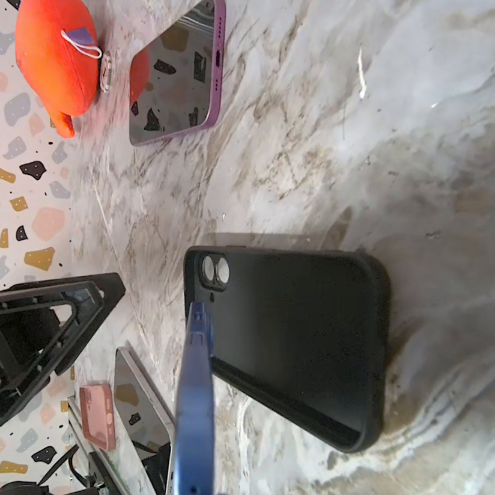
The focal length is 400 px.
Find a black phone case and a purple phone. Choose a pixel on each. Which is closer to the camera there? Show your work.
Black phone case: pixel (299, 311), depth ≈ 18.6 cm
Purple phone: pixel (175, 68), depth ≈ 28.5 cm
Compare the depths: 18.6 < 28.5
Closer: black phone case
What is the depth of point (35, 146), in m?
0.74
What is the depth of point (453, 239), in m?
0.13
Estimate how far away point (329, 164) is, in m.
0.17
